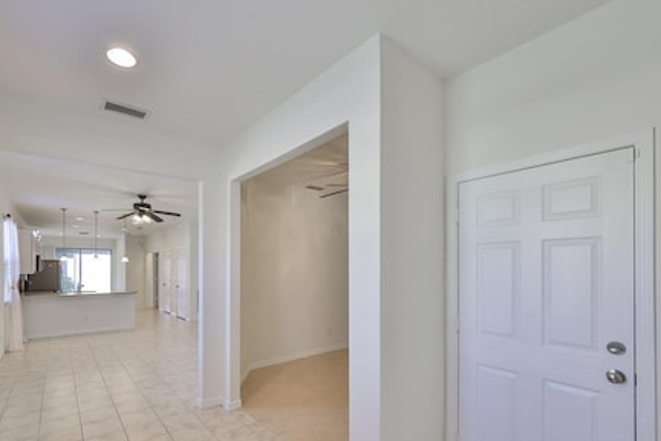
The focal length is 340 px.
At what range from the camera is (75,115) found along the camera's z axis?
2680 millimetres

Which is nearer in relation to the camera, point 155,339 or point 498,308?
point 498,308

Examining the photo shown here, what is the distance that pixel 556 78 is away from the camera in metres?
2.00

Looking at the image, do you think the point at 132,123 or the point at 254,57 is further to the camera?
the point at 132,123

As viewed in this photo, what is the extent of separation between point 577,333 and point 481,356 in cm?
54

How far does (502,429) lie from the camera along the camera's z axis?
2.01 meters

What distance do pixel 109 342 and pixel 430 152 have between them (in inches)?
258

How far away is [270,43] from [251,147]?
115 centimetres

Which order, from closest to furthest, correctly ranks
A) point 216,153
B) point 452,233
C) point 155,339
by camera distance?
point 452,233
point 216,153
point 155,339

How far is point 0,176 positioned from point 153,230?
635cm

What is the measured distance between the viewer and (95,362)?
462 cm

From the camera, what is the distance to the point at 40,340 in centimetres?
581

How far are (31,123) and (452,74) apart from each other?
3.10 metres

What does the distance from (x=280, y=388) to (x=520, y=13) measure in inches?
154

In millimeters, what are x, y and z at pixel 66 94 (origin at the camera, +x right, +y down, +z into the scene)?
(-1965, -921, 2409)

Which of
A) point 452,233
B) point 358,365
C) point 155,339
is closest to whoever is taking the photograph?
point 358,365

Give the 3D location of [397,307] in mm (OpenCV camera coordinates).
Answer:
(367, 508, 1943)

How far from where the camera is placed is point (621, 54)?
181 cm

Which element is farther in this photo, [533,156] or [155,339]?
[155,339]

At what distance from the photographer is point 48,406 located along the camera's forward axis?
3.09m

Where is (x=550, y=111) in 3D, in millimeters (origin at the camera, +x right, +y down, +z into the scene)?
(1183, -583, 2009)

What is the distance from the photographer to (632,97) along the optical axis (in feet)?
5.76

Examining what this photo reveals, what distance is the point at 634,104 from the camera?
5.74 ft
